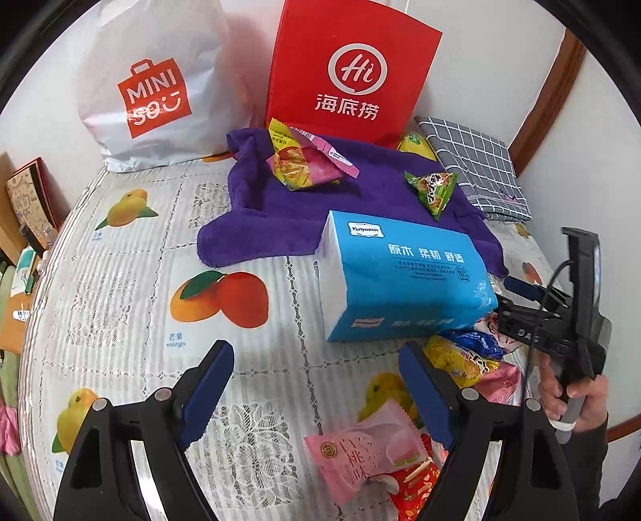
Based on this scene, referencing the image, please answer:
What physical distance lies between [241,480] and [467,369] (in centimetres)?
17.0

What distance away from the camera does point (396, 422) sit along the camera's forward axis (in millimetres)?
137

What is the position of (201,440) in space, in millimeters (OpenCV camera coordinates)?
(-76, 107, 125)

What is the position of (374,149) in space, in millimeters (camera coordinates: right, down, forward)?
(95, -207, 349)

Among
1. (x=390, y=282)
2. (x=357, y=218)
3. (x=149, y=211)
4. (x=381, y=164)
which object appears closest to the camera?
(x=390, y=282)

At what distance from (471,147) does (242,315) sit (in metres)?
0.57

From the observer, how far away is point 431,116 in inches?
16.09

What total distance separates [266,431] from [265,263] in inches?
5.49

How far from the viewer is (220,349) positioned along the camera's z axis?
99 millimetres

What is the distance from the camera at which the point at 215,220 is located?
192 millimetres

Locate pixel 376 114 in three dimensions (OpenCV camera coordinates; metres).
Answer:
(0.093, -0.248, 0.307)

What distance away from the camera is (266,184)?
27.6 cm

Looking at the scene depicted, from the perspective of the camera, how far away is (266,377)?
163mm

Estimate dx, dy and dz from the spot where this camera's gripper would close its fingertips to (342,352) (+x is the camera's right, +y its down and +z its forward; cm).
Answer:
(2.1, 2.2, 5.4)

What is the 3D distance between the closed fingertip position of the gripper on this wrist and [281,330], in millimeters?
61

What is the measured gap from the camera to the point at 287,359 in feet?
0.57

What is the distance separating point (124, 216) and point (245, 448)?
0.875ft

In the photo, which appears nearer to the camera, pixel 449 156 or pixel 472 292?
pixel 472 292

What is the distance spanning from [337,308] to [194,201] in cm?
20.2

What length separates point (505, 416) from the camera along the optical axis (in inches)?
2.15

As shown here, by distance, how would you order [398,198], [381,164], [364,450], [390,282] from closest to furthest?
[364,450], [390,282], [398,198], [381,164]

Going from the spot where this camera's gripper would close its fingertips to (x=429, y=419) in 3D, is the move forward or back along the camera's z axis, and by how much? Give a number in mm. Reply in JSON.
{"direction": "back", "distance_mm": 57}

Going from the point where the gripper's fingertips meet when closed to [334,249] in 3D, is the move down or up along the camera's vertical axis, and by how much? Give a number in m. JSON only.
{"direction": "up", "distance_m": 0.056}

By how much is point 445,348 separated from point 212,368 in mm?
150

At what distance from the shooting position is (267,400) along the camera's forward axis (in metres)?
0.15

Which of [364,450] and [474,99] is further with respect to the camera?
[474,99]

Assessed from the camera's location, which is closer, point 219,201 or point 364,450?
point 364,450
